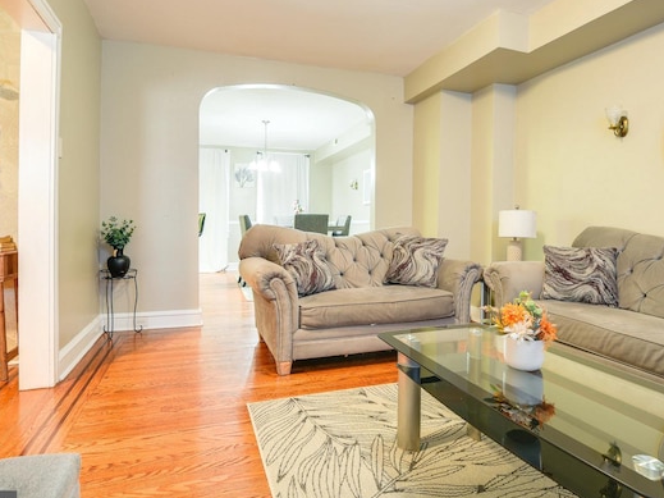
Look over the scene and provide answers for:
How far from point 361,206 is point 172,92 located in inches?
177

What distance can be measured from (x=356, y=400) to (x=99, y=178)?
2.91 m

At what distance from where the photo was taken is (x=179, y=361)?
2795 mm

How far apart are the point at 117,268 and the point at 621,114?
13.4 ft

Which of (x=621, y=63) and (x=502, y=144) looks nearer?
(x=621, y=63)

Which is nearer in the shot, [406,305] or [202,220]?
[406,305]

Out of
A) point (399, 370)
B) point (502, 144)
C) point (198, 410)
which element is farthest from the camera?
point (502, 144)

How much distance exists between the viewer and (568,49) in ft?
10.1

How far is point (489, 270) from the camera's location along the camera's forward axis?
9.36ft

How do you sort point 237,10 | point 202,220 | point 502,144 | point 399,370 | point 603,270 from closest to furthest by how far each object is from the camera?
point 399,370, point 603,270, point 237,10, point 502,144, point 202,220

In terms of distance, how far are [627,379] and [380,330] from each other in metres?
1.52

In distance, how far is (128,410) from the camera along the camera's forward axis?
2053 mm

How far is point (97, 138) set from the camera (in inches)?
136

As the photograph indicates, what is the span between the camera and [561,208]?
3432mm

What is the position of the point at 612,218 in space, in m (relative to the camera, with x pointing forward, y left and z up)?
(3.01, -2.13, 0.23)

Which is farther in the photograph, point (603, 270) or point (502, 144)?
point (502, 144)

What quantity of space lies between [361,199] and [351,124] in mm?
1485

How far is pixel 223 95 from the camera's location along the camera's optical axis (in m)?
5.34

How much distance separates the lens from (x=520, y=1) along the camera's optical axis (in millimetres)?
2922

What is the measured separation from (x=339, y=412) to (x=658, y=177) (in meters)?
2.64

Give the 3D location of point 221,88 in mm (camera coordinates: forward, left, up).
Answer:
(3907, 1068, 1556)

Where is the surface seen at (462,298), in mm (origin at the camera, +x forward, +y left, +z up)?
(2873, -941, -358)

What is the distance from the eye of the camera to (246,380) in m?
2.46
